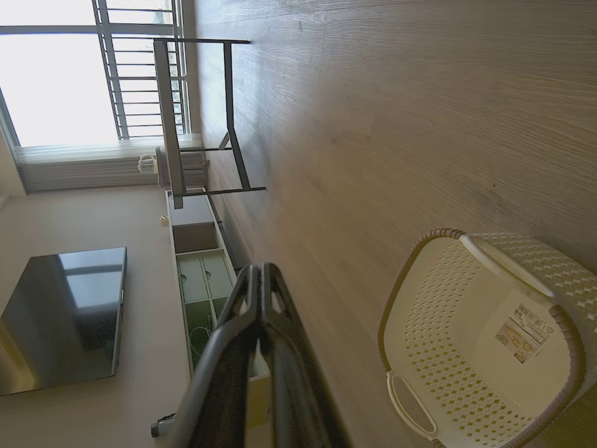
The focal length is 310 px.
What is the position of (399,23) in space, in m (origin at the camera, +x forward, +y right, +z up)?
(0.686, 0.210, 0.423)

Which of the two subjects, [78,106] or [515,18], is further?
[78,106]

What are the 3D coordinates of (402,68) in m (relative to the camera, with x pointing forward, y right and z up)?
(0.694, 0.217, 0.329)

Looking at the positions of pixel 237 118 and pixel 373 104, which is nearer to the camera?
pixel 373 104

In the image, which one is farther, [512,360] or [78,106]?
[78,106]

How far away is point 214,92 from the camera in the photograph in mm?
2673

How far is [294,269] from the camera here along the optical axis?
1.36m

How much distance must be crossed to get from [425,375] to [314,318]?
67.2 centimetres

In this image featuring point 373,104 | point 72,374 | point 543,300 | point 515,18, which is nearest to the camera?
point 543,300

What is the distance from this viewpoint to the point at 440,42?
59.7cm

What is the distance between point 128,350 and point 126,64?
3070mm

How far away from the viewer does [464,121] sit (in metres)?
0.57

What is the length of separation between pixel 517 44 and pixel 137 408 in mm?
2010

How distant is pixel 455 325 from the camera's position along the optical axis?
0.58 m

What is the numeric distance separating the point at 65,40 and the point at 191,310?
10.662 feet

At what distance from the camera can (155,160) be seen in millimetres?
3340

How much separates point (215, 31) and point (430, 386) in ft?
9.05

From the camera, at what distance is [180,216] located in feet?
7.62

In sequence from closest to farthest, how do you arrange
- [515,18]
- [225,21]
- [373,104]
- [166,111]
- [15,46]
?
[515,18]
[373,104]
[166,111]
[225,21]
[15,46]

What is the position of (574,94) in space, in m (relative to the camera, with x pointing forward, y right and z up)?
(0.424, 0.342, 0.161)

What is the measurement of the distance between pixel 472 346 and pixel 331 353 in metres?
0.62

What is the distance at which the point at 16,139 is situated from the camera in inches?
122.69

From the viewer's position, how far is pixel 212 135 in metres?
2.96
